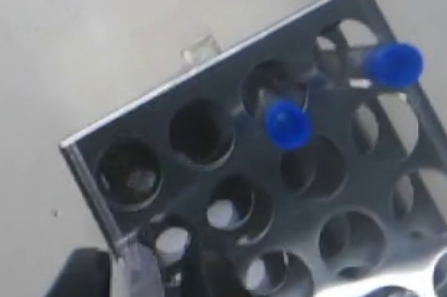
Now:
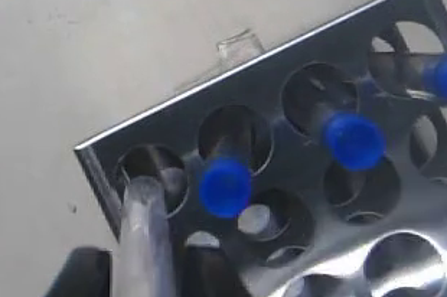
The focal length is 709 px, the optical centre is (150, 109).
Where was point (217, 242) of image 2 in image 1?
[187, 225]
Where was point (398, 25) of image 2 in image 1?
[340, 26]
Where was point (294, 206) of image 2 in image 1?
[255, 190]
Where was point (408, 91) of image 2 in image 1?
[350, 82]
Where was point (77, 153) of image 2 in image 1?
[62, 150]
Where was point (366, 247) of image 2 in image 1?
[319, 228]
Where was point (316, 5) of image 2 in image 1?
[269, 13]
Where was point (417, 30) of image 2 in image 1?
[355, 27]
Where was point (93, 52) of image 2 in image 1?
[67, 62]
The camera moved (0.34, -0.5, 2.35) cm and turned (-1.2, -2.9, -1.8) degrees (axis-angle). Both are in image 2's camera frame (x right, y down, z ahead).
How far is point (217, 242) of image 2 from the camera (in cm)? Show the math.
In image 1: (187, 225)
Lens distortion: small
Corrected for the turn = (187, 225) rotated by (1.2, 2.9, 1.8) degrees = (219, 212)
Shift in y = 212 - 242 = -30 px
Pixels from centre = 212 - 109 = 103 px
Depth = (focal length * move down - pixels from centre * move ahead) / shift = (709 * (-0.5) - 103 * 2.35) / (-30) = (-354.5 - 242.05) / (-30) = -596.55 / (-30) = 19.9 cm
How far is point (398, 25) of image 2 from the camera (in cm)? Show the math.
In image 1: (340, 26)
Lens distortion: small
Corrected for the turn = (340, 26) rotated by (1.2, 2.9, 1.8) degrees = (382, 16)
Shift in x = 382 - 398 = -16 px
Pixels from centre = 382 - 150 = 232 px
Depth = (focal length * move right - pixels from centre * move ahead) / shift = (709 * 0.34 - 232 * 2.35) / (-16) = (241.06 - 545.2) / (-16) = -304.14 / (-16) = 19.0 cm
